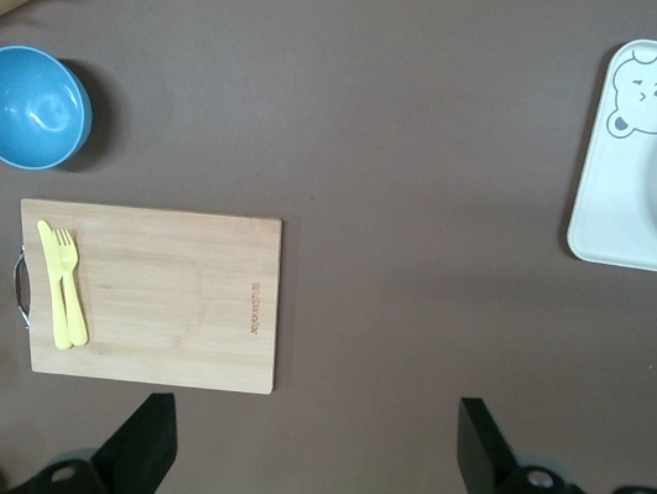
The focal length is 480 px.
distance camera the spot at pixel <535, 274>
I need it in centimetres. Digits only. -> 60.8
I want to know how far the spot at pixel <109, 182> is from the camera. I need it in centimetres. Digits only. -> 61.5
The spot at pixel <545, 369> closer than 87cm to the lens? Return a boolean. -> True
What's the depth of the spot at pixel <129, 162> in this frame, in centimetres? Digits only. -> 60.9
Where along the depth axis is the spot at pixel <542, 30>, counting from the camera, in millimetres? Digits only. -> 546
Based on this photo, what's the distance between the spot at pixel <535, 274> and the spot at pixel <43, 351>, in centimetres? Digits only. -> 66.3
